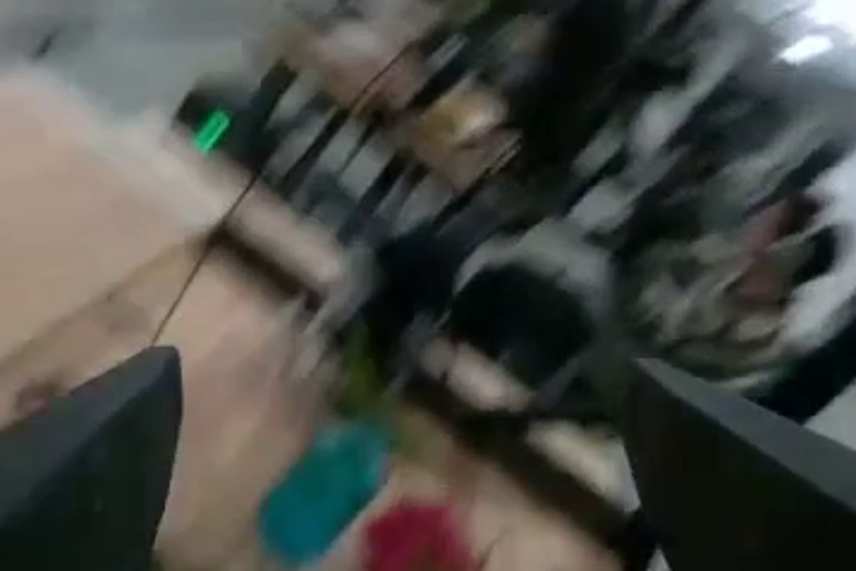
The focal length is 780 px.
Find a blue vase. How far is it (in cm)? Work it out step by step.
Position in the image: (323, 493)
Edge pixels: (272, 553), (376, 428)
Size in the image = √((376 - 272)² + (553 - 428)²) = 163 px
Actual size ≈ 12.0 cm
Distance from the camera = focal length · actual size / size in the image = 780 · 12.0 / 163 = 57.4 cm
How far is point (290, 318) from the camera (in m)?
0.74
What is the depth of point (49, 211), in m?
0.48
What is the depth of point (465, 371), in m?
0.91
